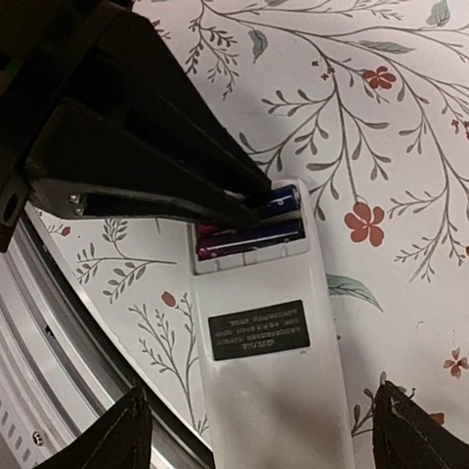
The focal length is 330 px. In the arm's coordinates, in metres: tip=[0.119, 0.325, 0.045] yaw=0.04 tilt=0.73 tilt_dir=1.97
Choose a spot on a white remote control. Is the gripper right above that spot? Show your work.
White remote control: pixel (269, 352)
Going straight down, the gripper lands at: (277, 389)
Gap right in the image ≈ -0.002 m
Gap up in the image ≈ 0.014 m
Image right, in the arm's axes = (cos(yaw), sin(yaw)) = (cos(0.04), sin(0.04)) = (0.999, 0.040)
Image up, in the arm's axes = (-sin(yaw), cos(yaw)) = (-0.040, 0.999)
Move = gap right * image right + gap up * image up = -0.002 * (0.999, 0.040) + 0.014 * (-0.040, 0.999) = (-0.003, 0.014) m
Goal = tip + move = (0.119, 0.325) + (-0.003, 0.014) = (0.116, 0.339) m
Distance to move = sqrt((-0.003)^2 + 0.014^2) = 0.014 m
Lined up (within 0.02 m)? 0.014 < 0.02, so yes
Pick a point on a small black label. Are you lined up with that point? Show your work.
Small black label: pixel (269, 329)
Going straight down, the gripper lands at: (277, 389)
Gap right in the image ≈ -0.002 m
Gap up in the image ≈ 0.022 m
Image right, in the arm's axes = (cos(yaw), sin(yaw)) = (cos(0.04), sin(0.04)) = (0.999, 0.040)
Image up, in the arm's axes = (-sin(yaw), cos(yaw)) = (-0.040, 0.999)
Move = gap right * image right + gap up * image up = -0.002 * (0.999, 0.040) + 0.022 * (-0.040, 0.999) = (-0.003, 0.022) m
Goal = tip + move = (0.119, 0.325) + (-0.003, 0.022) = (0.116, 0.347) m
Distance to move = sqrt((-0.003)^2 + 0.022^2) = 0.022 m
Lined up (within 0.02 m)? 0.022 >= 0.02, so no
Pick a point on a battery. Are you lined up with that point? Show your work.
Battery: pixel (258, 238)
Going straight down, the gripper lands at: (277, 389)
Gap right in the image ≈ -0.006 m
Gap up in the image ≈ 0.056 m
Image right, in the arm's axes = (cos(yaw), sin(yaw)) = (cos(0.04), sin(0.04)) = (0.999, 0.040)
Image up, in the arm's axes = (-sin(yaw), cos(yaw)) = (-0.040, 0.999)
Move = gap right * image right + gap up * image up = -0.006 * (0.999, 0.040) + 0.056 * (-0.040, 0.999) = (-0.008, 0.056) m
Goal = tip + move = (0.119, 0.325) + (-0.008, 0.056) = (0.111, 0.381) m
Distance to move = sqrt((-0.008)^2 + 0.056^2) = 0.057 m
Lined up (within 0.02 m)? 0.057 >= 0.02, so no
